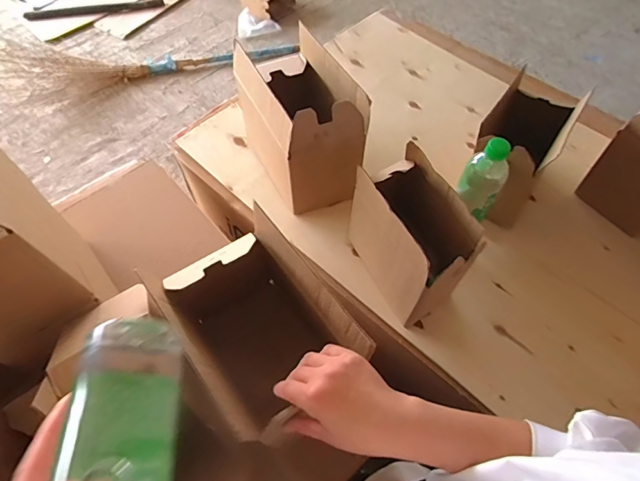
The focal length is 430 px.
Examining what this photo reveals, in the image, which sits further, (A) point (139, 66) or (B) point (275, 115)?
(A) point (139, 66)

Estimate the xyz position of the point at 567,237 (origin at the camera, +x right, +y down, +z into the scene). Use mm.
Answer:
(459, -5, 791)

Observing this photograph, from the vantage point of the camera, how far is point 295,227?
0.781 m

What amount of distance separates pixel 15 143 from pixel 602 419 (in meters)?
2.522

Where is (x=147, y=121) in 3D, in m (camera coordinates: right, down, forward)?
(-0.879, -0.607, 2.176)

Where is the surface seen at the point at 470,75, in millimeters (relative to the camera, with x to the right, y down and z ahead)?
(363, -398, 1030)

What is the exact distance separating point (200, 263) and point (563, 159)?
2.517 feet

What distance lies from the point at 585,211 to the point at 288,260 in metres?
0.643

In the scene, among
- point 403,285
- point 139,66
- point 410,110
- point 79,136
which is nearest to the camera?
point 403,285

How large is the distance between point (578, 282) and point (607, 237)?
5.02 inches

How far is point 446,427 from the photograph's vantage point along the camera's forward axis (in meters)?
0.373

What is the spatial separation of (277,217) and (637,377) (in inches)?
24.61

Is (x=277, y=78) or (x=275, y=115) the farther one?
(x=277, y=78)

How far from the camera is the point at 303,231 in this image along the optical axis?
2.554 ft

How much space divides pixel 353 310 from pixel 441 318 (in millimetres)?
140

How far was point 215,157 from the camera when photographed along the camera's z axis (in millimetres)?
876

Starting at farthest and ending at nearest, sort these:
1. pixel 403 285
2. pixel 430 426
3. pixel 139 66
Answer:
1. pixel 139 66
2. pixel 403 285
3. pixel 430 426

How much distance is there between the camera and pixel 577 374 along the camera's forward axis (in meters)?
0.642

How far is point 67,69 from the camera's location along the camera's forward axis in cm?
229.3

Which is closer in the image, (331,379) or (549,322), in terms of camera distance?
(331,379)

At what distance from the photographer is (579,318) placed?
698mm

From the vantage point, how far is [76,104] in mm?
2225

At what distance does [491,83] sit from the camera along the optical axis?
100.4 cm
